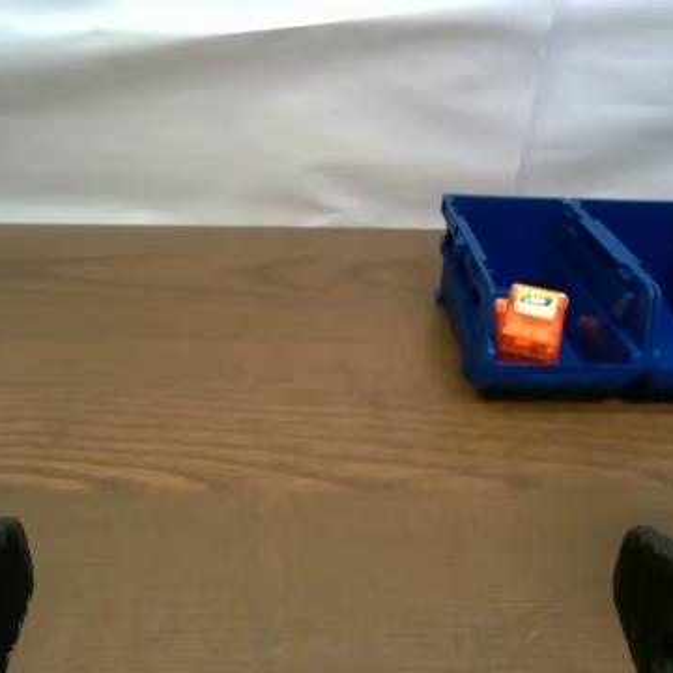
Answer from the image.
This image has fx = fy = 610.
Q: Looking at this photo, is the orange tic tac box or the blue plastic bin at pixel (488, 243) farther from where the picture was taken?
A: the blue plastic bin
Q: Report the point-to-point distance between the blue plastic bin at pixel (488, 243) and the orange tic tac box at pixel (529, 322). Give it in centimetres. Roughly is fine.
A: roughly 12 cm
